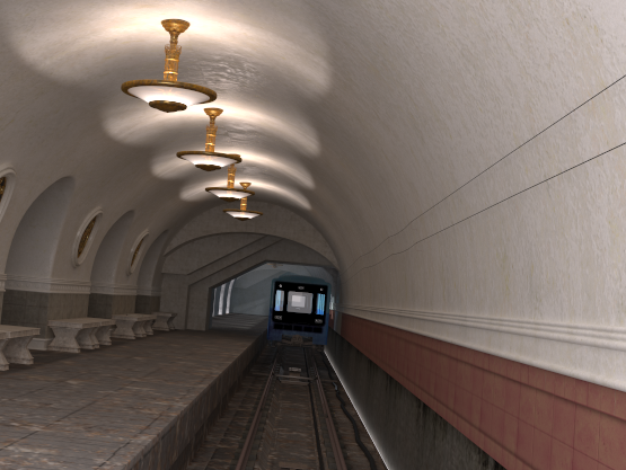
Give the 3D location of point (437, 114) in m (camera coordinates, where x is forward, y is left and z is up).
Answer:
(7.63, -0.93, 0.91)

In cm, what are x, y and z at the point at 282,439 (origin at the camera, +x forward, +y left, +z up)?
(1716, 53, -347)

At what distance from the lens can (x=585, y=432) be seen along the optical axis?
4.82 metres

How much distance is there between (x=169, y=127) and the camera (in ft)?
53.6

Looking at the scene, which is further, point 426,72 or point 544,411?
point 426,72

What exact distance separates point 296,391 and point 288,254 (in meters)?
6.66

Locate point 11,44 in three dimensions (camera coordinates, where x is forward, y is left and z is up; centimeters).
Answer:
(965, 299, 189)

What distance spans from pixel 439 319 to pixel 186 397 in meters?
3.43

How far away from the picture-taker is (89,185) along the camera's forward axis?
1680 cm

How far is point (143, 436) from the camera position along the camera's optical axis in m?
8.17

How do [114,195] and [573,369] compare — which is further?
[114,195]

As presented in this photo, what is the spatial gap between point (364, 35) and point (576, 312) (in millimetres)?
3612

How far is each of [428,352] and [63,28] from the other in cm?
498

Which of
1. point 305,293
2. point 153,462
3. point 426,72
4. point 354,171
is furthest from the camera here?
point 305,293

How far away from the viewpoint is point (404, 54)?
293 inches

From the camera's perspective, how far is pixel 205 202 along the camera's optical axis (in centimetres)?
2756

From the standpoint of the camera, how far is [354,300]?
78.3 ft

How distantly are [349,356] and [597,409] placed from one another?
22.0m

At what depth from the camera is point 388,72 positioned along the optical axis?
825 centimetres

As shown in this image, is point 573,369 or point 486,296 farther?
point 486,296

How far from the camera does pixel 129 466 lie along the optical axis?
6.97 m

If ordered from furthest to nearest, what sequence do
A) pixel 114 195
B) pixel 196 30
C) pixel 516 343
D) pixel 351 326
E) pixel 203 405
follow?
pixel 351 326
pixel 114 195
pixel 203 405
pixel 196 30
pixel 516 343

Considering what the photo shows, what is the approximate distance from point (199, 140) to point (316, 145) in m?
3.63
